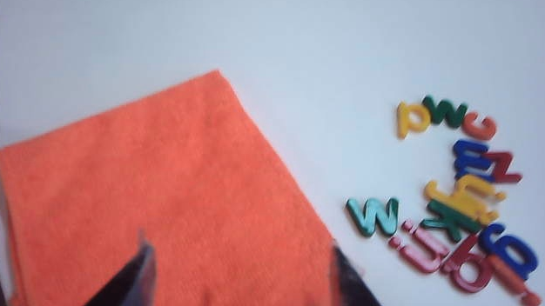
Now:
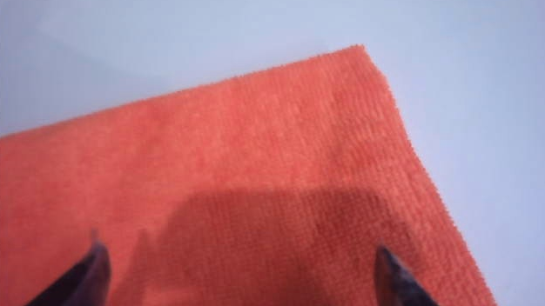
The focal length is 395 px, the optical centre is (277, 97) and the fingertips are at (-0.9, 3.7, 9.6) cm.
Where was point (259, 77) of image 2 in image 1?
[162, 94]
